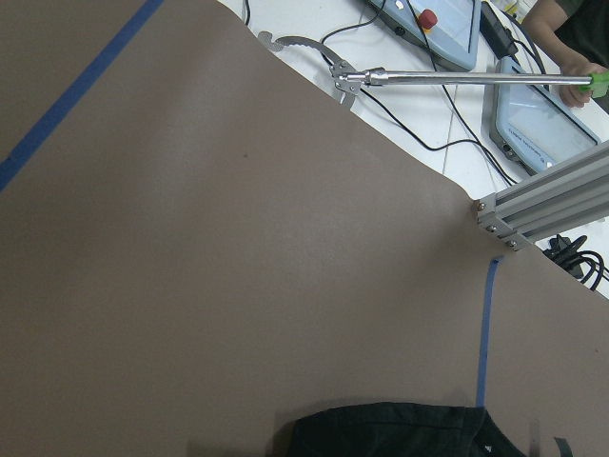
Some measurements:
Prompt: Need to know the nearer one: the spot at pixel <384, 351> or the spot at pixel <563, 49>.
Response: spot at pixel <384, 351>

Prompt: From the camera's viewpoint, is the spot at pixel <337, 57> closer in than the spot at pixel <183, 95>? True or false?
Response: false

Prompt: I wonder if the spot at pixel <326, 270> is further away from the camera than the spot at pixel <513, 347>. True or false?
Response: false

